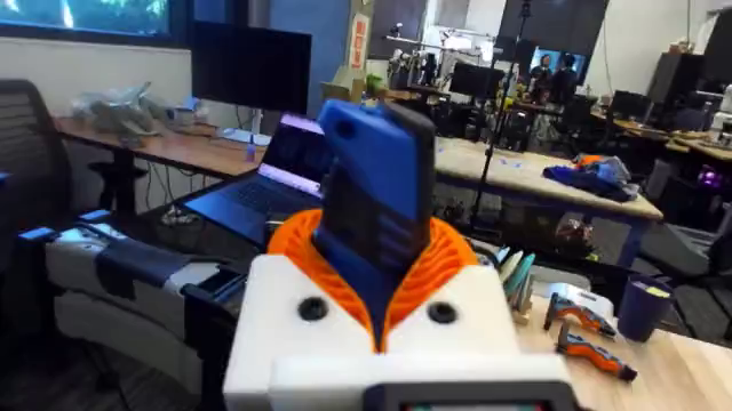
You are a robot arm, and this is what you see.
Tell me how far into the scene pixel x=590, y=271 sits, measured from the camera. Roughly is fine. 2.0 m
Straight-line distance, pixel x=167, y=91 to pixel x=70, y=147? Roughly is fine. 0.9 m
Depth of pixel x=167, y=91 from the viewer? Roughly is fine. 2.8 m
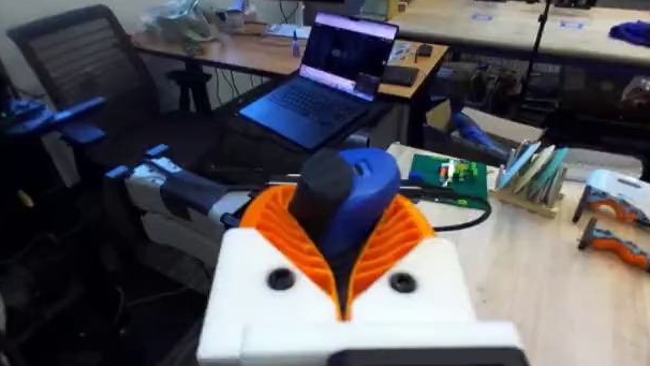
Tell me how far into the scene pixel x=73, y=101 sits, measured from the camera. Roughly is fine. 1.8 m
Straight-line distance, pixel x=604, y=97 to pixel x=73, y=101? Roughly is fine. 2.8 m
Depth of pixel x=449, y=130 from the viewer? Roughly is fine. 1.2 m
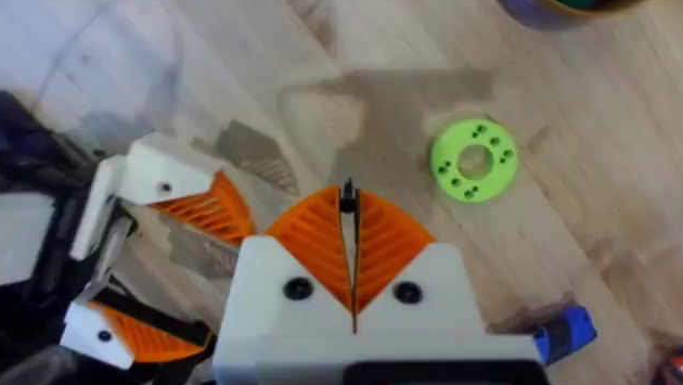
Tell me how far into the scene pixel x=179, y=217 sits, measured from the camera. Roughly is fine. 0.3 m
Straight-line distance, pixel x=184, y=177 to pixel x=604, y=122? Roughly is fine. 0.4 m
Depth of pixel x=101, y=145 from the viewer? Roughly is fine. 0.4 m
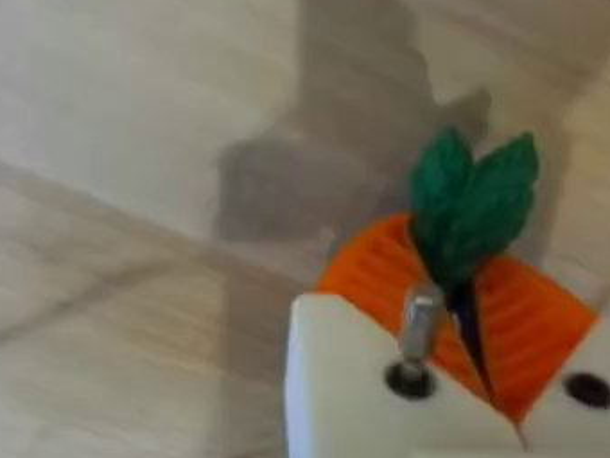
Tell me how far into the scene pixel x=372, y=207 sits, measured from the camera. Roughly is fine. 0.2 m
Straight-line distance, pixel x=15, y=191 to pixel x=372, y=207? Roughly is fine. 0.1 m
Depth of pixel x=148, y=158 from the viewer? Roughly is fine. 0.2 m
